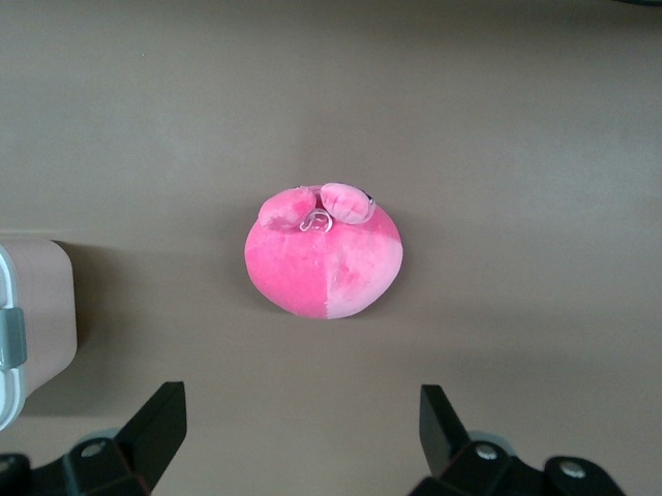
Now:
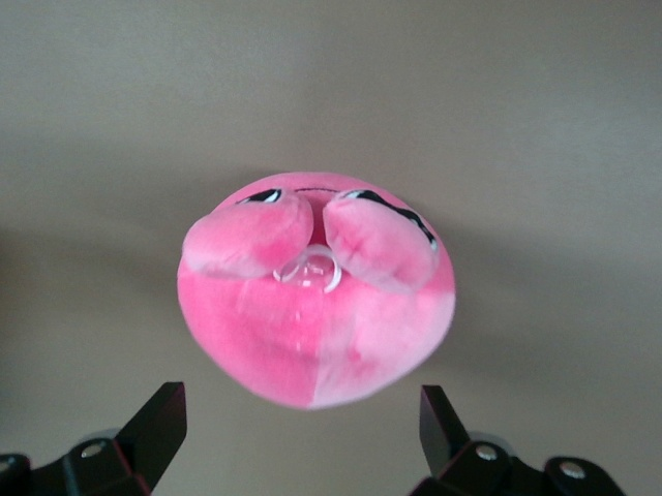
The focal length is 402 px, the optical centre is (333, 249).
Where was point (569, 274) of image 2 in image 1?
[477, 234]
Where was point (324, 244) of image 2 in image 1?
[322, 207]
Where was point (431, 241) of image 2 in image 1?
[370, 199]
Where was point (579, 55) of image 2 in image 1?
[452, 109]
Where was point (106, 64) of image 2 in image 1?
[189, 148]
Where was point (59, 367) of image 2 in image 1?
[162, 341]
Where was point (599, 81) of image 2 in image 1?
[466, 121]
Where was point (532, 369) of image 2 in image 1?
[469, 300]
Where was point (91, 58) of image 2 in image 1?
[181, 146]
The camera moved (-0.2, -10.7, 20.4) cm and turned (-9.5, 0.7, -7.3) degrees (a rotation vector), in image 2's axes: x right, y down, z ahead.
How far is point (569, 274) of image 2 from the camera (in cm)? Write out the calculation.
Same point in image 1: (477, 234)
Lens distortion: small
Corrected for the turn = (477, 234) rotated by (9.5, -0.7, 7.3) degrees = (479, 185)
Parallax in x = 479 − 569 = -90 px
Pixels from centre = 479 − 333 = 146 px
Depth = (focal length × move right − pixels from centre × move ahead) / parallax = (402 × (-0.2) − 146 × 20.4) / (-90) = (-80.4 − 2978.4) / (-90) = -3058.8 / (-90) = 34.0 cm
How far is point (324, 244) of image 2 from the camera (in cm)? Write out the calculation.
Same point in image 1: (322, 207)
Lens distortion: small
Corrected for the turn = (322, 207) rotated by (9.5, -0.7, 7.3) degrees = (327, 137)
Parallax in y = 137 − 244 = -107 px
Pixels from centre = 137 − 249 = -112 px
Depth = (focal length × move down − pixels from centre × move ahead) / parallax = (402 × (-10.7) − (-112) × 20.4) / (-107) = (-4301.4 − (-2284.8)) / (-107) = -2016.6 / (-107) = 18.8 cm
